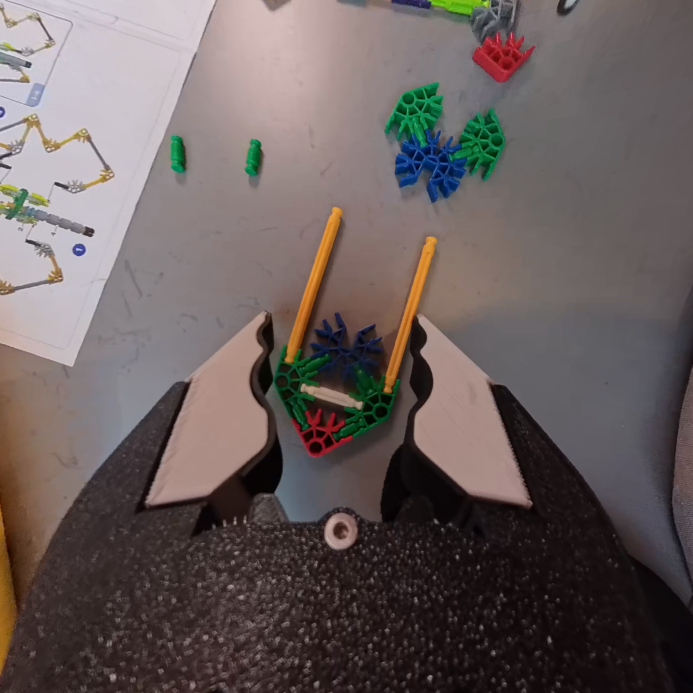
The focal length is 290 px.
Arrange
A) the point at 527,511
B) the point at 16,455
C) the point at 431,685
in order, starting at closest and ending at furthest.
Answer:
the point at 431,685, the point at 527,511, the point at 16,455

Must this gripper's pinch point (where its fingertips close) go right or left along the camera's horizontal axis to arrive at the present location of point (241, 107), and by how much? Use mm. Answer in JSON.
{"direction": "left", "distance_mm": 59}

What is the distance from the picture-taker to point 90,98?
163mm

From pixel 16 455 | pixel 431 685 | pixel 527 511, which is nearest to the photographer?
pixel 431 685

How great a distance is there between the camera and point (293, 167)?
163 millimetres

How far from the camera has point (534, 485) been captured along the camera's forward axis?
6.4 centimetres

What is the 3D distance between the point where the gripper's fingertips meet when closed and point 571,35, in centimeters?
21.1

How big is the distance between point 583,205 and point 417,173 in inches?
3.76

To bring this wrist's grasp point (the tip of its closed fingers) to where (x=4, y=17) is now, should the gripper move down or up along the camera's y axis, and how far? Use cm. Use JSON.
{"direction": "up", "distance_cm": 17.1}

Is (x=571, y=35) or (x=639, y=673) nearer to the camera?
(x=639, y=673)

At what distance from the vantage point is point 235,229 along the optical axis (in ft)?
0.527

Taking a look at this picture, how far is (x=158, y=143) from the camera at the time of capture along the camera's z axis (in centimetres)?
16.2

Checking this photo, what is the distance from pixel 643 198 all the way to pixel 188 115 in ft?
0.852

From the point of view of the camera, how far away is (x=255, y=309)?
15.8 centimetres

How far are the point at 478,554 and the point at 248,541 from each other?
3.9cm

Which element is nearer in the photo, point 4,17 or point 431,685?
point 431,685

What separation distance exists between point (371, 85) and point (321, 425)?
193mm

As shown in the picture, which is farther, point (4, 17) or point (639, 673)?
point (4, 17)

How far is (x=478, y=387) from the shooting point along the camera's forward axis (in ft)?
0.297

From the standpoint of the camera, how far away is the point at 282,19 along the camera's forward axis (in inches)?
6.59

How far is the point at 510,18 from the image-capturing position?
16.4 centimetres

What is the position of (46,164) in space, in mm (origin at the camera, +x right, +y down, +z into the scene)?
(-165, -100, 160)

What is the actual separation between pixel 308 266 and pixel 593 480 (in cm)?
19.0

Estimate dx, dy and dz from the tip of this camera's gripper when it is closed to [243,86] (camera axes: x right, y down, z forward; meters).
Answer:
(-0.058, -0.133, 0.012)

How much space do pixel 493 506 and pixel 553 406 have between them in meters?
0.125

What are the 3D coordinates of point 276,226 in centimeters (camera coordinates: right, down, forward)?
(-3.9, -6.6, 16.1)

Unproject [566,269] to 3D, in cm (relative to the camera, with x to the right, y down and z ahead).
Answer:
(12.2, -4.3, 16.1)
